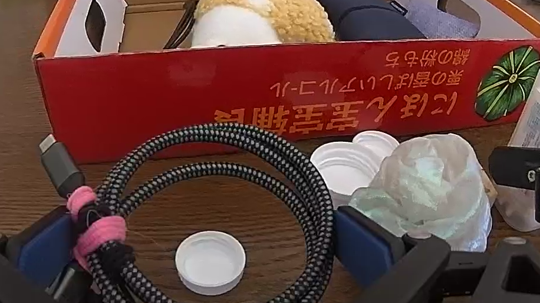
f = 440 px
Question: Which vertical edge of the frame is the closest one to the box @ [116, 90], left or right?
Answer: left

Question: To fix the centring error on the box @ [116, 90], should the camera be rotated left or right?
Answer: left

